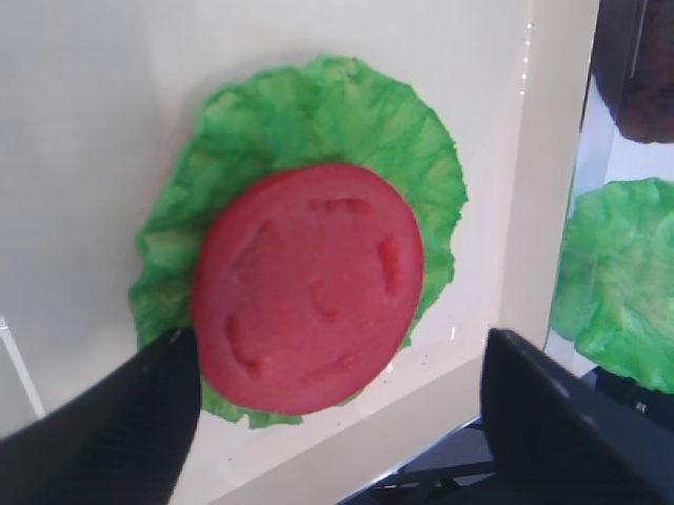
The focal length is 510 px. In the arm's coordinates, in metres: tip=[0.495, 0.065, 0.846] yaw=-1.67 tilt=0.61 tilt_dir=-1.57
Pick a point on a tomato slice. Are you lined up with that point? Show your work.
Tomato slice: at (309, 285)
Going straight down, the gripper lands at: (272, 297)
Error right in the picture ~ 0.012 m
Error up in the picture ~ 0.001 m
Picture right, in the arm's axes = (cos(yaw), sin(yaw)) = (cos(-1.67), sin(-1.67)) = (-0.099, -0.995)
Picture up, in the arm's axes = (-sin(yaw), cos(yaw)) = (0.995, -0.099)
Move = error right * picture right + error up * picture up = 0.012 * (-0.099, -0.995) + 0.001 * (0.995, -0.099) = (0.000, -0.012) m
New position = tip + move = (0.495, 0.065) + (0.000, -0.012) = (0.495, 0.053) m
Distance to move = sqrt(0.000**2 + (-0.012)**2) = 0.012 m
Lined up (within 0.02 m)? 0.012 < 0.02, so yes
